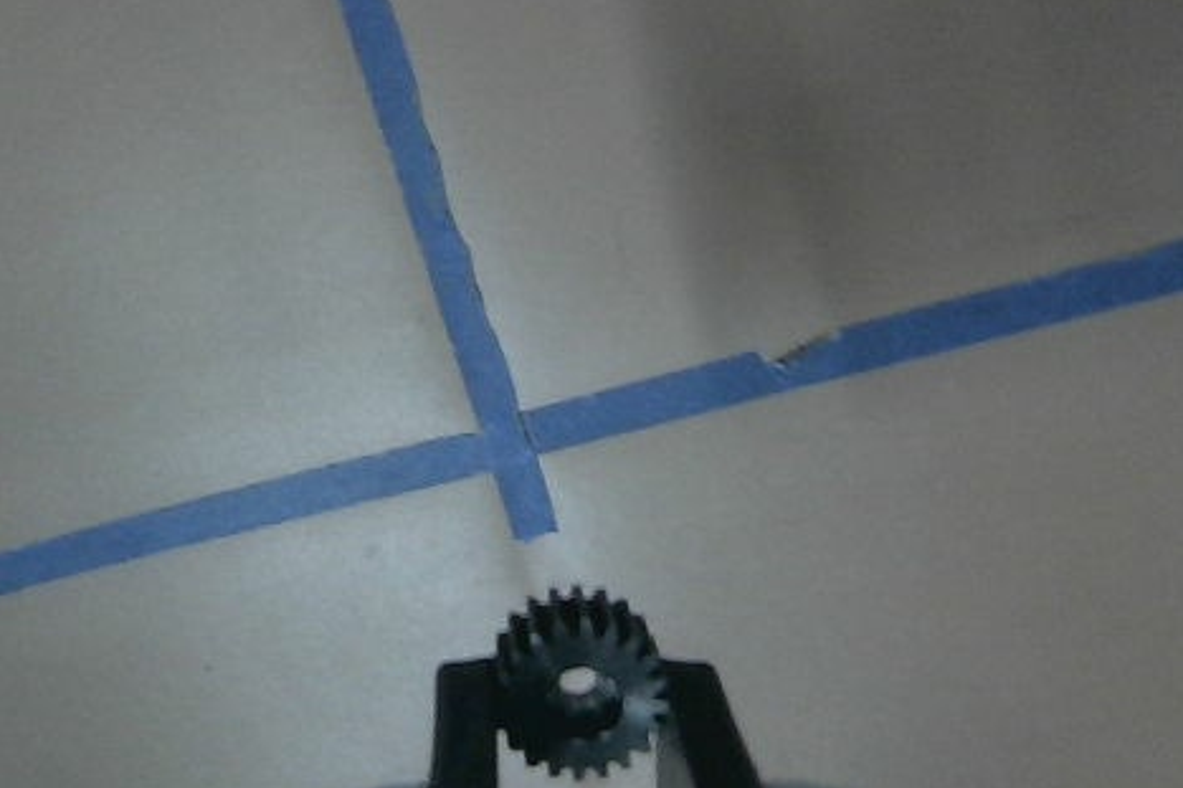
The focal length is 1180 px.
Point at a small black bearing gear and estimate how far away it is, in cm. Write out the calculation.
Location: (576, 665)
Edge pixels: (571, 594), (590, 768)
Apparent size = sqrt((590 - 571)**2 + (768 - 594)**2) = 175 px
True size ~ 2.1 cm
Distance from the camera = focal length * true size / apparent size = 1180 * 2.1 / 175 = 14.2 cm
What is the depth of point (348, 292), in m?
0.25
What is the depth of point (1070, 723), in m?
0.24
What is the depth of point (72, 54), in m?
0.24
